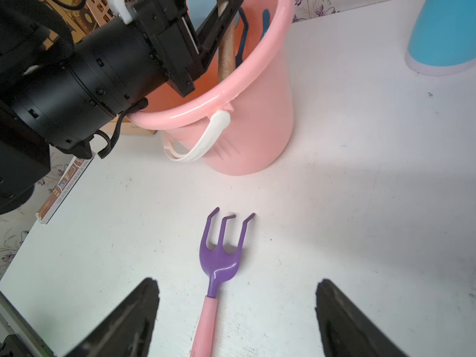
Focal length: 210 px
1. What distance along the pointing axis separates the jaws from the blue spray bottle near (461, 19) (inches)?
9.1 in or so.
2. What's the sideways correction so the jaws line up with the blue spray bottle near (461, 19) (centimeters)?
Close to 26.7 cm right.
